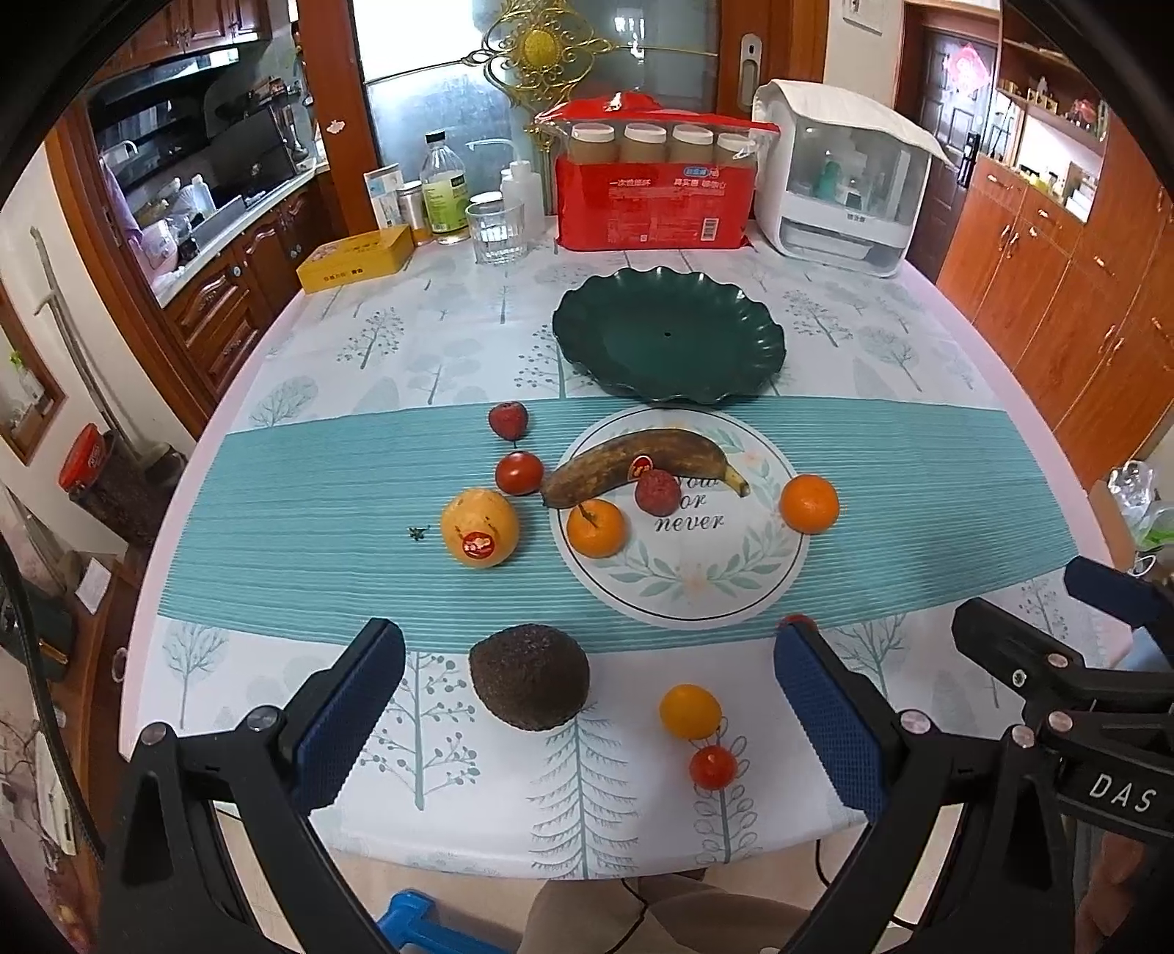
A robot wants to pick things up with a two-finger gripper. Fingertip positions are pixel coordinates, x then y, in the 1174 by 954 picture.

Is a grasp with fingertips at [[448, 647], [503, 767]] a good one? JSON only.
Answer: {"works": false, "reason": "slips"}

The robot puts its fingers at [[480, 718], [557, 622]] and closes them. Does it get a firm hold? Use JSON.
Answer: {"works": true}

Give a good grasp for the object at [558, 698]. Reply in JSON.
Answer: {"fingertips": [[475, 721], [596, 641]]}

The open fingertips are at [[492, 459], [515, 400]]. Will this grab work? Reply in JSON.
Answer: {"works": true}

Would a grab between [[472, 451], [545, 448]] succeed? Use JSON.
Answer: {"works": false, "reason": "misses"}

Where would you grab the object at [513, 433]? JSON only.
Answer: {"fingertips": [[480, 435], [540, 421]]}

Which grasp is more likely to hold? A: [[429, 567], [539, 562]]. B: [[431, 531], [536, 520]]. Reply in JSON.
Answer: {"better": "B", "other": "slips"}

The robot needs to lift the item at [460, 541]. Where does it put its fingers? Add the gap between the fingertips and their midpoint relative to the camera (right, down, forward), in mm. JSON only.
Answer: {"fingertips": [[435, 558], [531, 515]], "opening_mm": 73, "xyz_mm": [-69, 27, 302]}

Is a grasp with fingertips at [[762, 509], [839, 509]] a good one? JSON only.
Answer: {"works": true}

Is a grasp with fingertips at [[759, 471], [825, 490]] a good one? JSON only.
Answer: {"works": false, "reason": "slips"}

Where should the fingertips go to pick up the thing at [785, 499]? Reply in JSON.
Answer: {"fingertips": [[768, 489], [838, 539]]}

